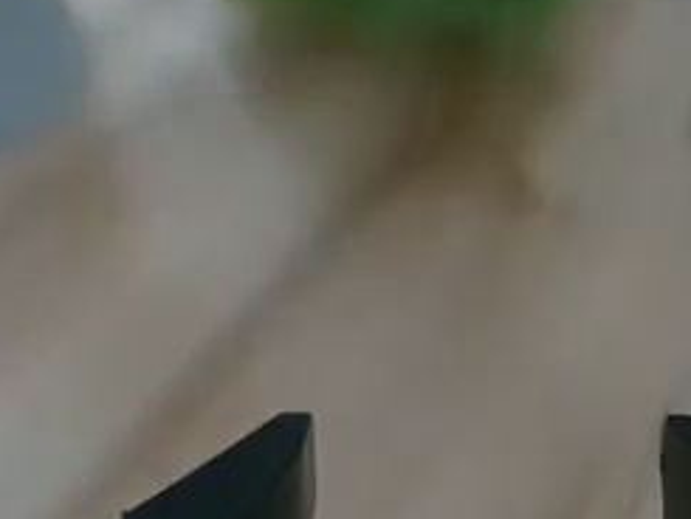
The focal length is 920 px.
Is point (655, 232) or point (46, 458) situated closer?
point (46, 458)

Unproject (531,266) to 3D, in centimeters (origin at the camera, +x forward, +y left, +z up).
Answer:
(29.3, -6.1, -0.2)

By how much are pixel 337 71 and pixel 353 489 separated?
0.633ft

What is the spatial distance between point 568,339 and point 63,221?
0.583 feet

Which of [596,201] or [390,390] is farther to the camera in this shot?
[596,201]

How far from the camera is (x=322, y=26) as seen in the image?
0.401 m

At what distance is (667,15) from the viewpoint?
1.273 ft

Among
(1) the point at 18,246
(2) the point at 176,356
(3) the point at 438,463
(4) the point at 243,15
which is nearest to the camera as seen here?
(3) the point at 438,463

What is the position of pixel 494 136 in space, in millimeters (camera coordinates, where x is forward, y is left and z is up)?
(340, -56, 46)

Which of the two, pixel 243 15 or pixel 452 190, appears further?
pixel 243 15

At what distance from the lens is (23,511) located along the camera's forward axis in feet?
0.808

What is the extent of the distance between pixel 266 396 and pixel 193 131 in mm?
132

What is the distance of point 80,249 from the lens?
0.316m

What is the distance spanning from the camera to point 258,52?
1.284ft

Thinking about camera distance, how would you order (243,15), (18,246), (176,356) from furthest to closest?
(243,15)
(18,246)
(176,356)

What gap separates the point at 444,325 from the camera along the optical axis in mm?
279

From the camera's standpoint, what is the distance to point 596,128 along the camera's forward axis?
340mm

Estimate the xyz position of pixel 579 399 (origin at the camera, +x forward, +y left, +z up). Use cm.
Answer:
(25.5, -6.7, -4.0)

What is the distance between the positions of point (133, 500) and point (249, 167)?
0.450 feet

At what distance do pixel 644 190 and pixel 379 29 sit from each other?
0.466 ft

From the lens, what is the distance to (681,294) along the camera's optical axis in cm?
27.9

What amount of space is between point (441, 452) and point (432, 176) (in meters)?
0.115

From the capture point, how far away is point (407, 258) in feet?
0.984
